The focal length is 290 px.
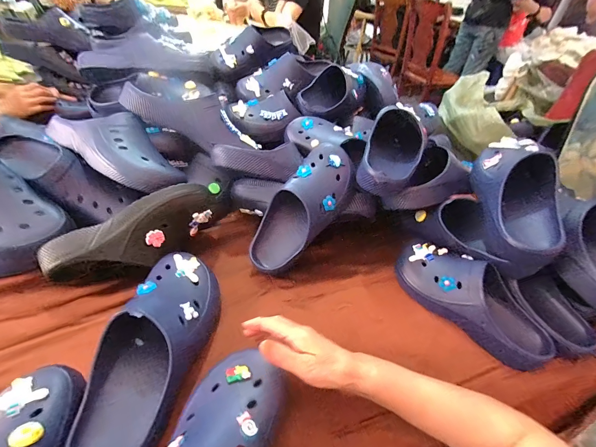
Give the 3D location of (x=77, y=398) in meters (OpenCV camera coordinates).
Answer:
(-0.252, 0.200, 0.333)

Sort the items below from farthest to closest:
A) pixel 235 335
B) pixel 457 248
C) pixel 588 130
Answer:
pixel 588 130 > pixel 457 248 > pixel 235 335

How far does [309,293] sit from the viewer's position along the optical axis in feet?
1.64

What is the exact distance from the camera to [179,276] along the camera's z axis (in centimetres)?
44.2

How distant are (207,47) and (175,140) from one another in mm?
1090

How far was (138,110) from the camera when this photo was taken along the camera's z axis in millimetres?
595

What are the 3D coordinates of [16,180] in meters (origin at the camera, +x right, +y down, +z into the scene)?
(-0.454, -0.069, 0.469)

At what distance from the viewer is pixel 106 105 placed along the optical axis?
2.409 feet

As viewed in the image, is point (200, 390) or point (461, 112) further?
point (461, 112)

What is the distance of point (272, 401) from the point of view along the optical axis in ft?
1.06

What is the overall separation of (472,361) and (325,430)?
258 millimetres

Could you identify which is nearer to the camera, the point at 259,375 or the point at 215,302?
the point at 259,375

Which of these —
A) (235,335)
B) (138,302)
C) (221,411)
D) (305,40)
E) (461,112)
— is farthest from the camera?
(305,40)

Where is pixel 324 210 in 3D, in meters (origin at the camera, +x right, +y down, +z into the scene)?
(0.045, -0.022, 0.495)

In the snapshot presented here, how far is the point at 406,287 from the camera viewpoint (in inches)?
20.75

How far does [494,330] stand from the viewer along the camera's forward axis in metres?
0.44

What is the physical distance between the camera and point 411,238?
23.09 inches

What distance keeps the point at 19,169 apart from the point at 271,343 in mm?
583

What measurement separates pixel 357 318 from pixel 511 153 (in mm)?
402

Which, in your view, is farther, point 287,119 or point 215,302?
point 287,119

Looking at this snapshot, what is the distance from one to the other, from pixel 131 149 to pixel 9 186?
18.3 centimetres

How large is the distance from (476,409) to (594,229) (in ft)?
1.20

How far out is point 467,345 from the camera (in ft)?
1.52
